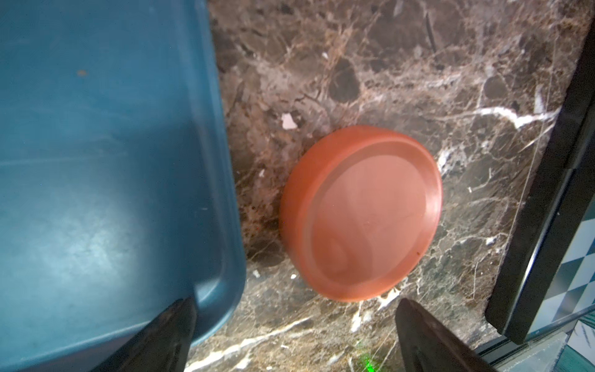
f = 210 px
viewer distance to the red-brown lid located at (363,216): 9.4 cm
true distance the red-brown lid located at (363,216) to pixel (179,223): 7.8 cm
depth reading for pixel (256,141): 8.7 cm
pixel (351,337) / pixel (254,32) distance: 17.5 cm
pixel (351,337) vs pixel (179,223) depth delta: 6.4 cm
